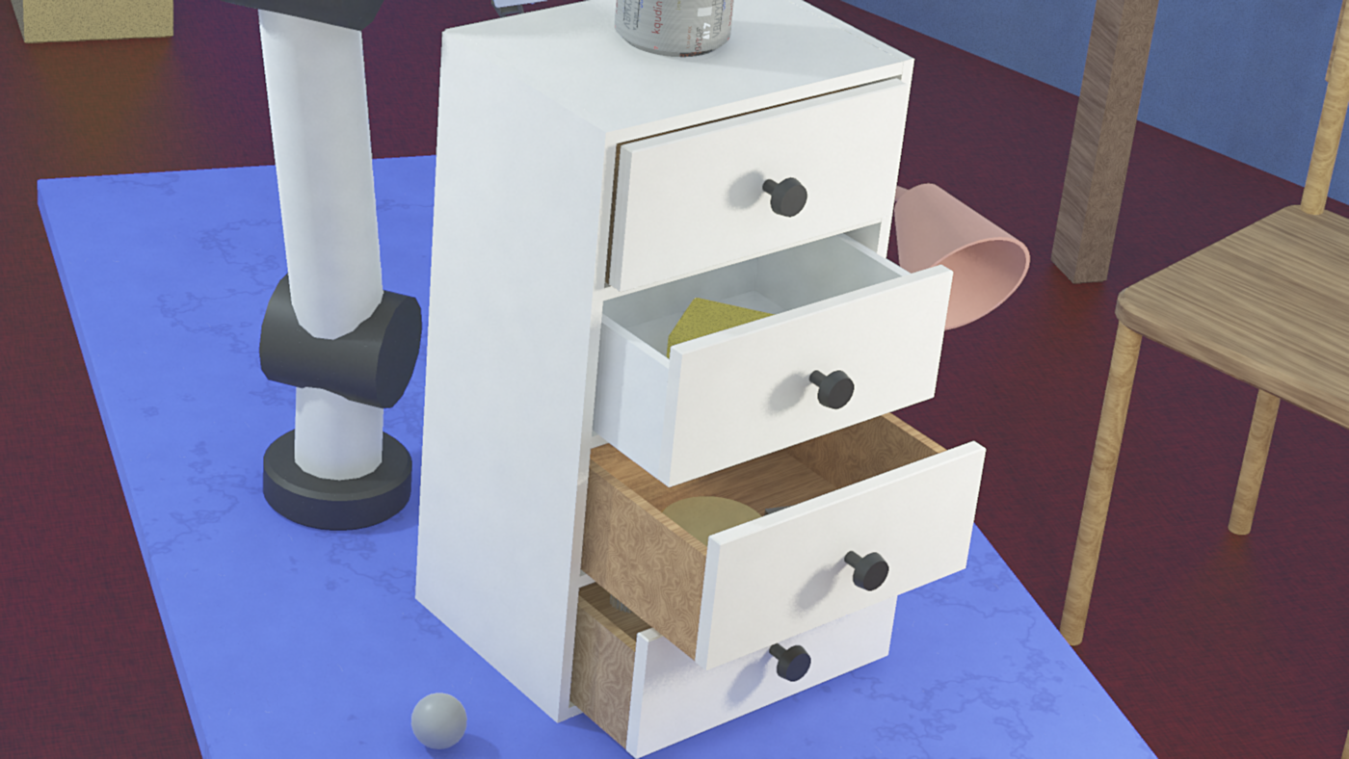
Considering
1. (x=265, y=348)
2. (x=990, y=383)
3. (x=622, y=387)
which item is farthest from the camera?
(x=990, y=383)

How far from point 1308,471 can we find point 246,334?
172.8cm

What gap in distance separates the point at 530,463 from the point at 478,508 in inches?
3.56

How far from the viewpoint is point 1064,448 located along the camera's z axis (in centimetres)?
358.8

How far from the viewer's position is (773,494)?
1.997 metres

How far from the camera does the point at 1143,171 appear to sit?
4.410m

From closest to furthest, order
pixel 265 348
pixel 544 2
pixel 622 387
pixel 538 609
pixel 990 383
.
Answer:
1. pixel 622 387
2. pixel 538 609
3. pixel 265 348
4. pixel 990 383
5. pixel 544 2

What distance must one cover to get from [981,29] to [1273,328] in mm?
1926

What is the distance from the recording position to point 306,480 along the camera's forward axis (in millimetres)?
2131

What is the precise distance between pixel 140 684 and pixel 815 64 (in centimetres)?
142.1

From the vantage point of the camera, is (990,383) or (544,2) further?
(544,2)

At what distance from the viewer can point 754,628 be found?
5.930 ft

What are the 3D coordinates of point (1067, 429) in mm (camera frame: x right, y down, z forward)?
(537, 68, 3634)

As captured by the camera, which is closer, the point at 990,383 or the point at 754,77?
the point at 754,77

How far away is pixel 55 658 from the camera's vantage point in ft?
9.773

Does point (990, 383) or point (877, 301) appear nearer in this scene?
point (877, 301)

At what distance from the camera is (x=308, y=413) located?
211.4 centimetres

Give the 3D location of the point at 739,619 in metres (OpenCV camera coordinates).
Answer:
(0.044, 0.162, 1.792)

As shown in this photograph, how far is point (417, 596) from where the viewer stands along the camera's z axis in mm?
2058

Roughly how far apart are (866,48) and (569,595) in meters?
0.440

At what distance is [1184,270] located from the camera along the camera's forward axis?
3044 millimetres

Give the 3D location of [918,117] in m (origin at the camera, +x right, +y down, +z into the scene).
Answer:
(0.415, -0.445, 4.524)

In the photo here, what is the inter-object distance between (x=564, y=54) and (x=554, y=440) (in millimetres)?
266
